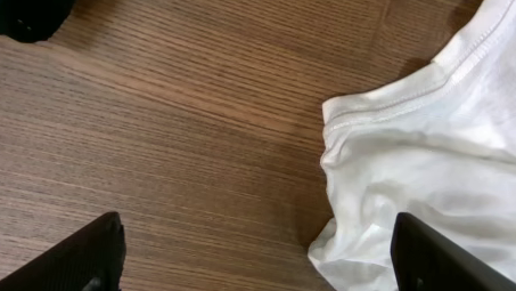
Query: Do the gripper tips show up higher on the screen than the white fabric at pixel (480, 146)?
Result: No.
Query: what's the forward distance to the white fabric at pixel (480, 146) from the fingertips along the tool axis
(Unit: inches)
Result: Approximately 4.6 in.
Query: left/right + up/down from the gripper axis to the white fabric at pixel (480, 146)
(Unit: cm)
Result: Right by 13.3 cm and down by 5.1 cm.
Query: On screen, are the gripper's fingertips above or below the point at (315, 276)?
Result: Above.
